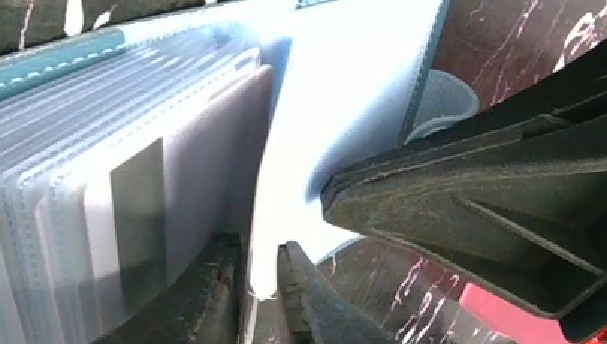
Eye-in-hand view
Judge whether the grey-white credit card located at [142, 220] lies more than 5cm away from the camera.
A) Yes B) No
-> A)
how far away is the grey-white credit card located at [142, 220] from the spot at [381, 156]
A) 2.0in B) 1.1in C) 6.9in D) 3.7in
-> D)
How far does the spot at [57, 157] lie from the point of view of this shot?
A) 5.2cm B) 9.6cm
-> B)
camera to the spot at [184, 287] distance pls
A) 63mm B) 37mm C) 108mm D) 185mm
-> C)
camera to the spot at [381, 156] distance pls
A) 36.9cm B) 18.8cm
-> B)
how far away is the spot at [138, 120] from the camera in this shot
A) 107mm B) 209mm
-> A)
